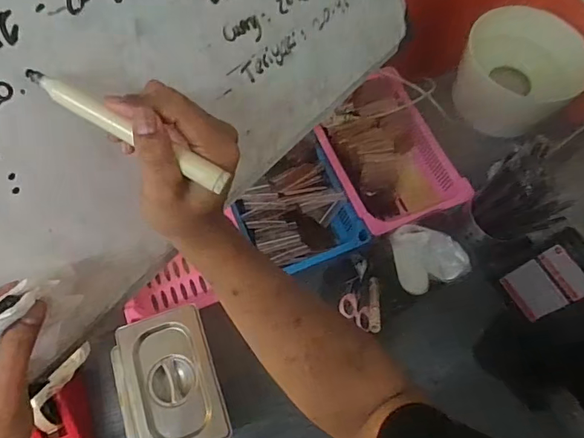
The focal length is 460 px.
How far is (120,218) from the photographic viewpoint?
341 millimetres

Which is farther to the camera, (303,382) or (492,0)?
(492,0)

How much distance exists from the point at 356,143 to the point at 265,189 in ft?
0.57

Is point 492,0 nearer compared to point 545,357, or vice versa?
point 545,357

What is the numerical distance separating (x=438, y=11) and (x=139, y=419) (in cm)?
113.4

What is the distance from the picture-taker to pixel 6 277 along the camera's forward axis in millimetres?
293

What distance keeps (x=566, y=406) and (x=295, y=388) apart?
0.48 meters

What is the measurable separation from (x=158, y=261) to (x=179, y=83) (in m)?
0.14

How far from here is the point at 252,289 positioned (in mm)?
361

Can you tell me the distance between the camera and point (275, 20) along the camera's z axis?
42.3 centimetres

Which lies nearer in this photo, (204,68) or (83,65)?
(83,65)

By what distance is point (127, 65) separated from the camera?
0.33 m

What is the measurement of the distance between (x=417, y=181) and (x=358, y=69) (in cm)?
35.0

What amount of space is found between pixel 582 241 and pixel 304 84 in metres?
0.41

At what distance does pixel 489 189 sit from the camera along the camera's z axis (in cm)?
64.5

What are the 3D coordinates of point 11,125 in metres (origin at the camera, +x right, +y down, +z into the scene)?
(-0.174, -0.058, 0.283)

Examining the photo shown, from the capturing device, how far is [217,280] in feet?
1.15

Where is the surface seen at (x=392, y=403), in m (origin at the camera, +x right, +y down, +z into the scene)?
(0.084, 0.154, 0.379)

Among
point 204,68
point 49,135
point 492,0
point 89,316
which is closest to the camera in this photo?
point 49,135

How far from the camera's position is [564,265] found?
603 mm

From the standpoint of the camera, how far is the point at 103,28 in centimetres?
31.4

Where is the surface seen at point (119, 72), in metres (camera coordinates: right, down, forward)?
(-0.124, -0.105, 0.326)

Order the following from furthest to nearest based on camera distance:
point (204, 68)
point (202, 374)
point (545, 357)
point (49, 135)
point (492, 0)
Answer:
point (492, 0), point (545, 357), point (202, 374), point (204, 68), point (49, 135)
